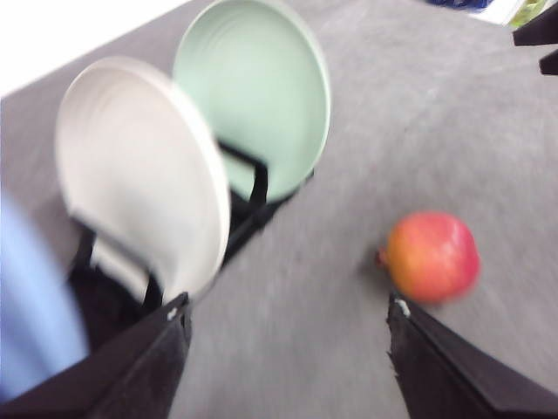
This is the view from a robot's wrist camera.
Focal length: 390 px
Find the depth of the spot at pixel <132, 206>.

about 370 mm

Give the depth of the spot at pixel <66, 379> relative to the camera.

about 78 mm

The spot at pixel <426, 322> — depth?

about 105 mm

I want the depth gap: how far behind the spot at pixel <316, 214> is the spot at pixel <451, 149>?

about 69 mm

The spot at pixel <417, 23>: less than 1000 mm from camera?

yes

